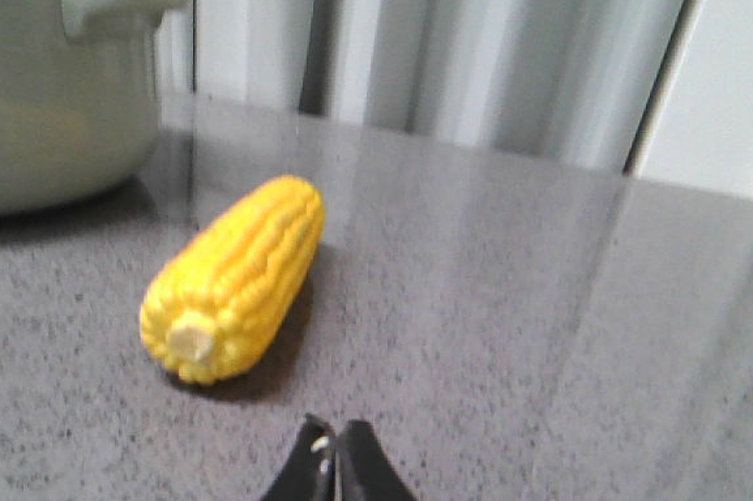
Question: how far is the pot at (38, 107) away from the gripper tips
Measure in inches. Answer in a sentence.
Answer: That's about 10.5 inches.

Question: The corn at (214, 307) right of the gripper? (yes/no)
Answer: no

Question: Compute the distance along the gripper's forward axis from the finger tips to the corn at (214, 307). Measure in inches. Tell me briefly.
Answer: Estimated 4.3 inches.

